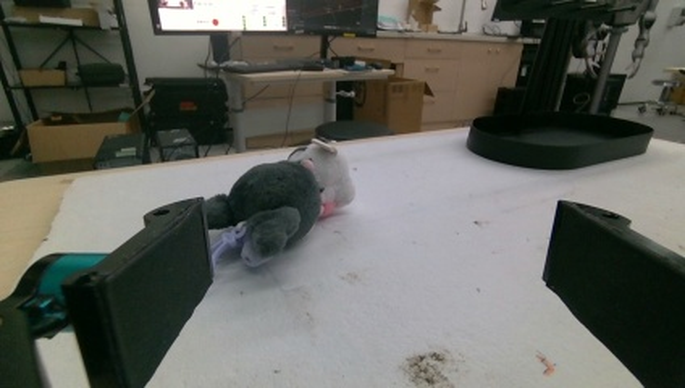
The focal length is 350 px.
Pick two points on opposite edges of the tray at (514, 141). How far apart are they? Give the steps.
True span ≈ 25.0 cm
Edges: (467, 140), (650, 140)
Apparent span = 650 − 467 = 183 px
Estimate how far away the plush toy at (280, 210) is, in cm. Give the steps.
True span ≈ 5.6 cm
Edges: (251, 170), (300, 238)
Apparent span = √((300 − 251)² + (238 − 170)²) = 84 px
Depth = focal length × true span ÷ apparent span = 350 × 5.6 ÷ 84 = 23.3 cm
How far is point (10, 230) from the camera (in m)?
0.278
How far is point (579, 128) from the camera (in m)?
0.595
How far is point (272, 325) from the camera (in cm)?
18.0
